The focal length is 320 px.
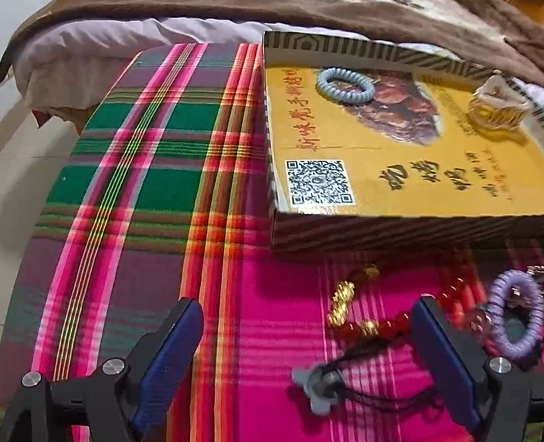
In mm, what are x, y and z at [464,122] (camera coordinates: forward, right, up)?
(256, 185, 96)

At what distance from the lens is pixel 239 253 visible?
16.2cm

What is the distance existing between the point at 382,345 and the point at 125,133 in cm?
21.9

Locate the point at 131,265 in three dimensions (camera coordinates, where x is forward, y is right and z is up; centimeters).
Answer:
(15.3, -7.3, -2.3)

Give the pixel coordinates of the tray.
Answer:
[415, 227]

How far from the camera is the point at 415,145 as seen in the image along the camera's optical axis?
22.2 centimetres

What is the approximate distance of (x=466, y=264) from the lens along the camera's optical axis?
0.542 feet

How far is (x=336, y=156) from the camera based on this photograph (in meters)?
0.21

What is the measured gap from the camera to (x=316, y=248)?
160 millimetres

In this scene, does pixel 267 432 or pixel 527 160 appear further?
pixel 527 160

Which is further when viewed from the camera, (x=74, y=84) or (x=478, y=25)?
(x=478, y=25)

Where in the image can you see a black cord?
(312, 385)

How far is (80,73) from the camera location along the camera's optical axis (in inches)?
18.14

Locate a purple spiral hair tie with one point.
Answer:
(516, 312)

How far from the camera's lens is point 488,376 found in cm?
6.2

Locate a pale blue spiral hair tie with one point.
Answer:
(344, 87)

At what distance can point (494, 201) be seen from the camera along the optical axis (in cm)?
19.4

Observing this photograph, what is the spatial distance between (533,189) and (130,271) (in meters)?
0.32

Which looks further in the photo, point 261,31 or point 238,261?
point 261,31

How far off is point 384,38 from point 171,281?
59.6cm

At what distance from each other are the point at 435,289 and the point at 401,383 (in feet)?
0.19
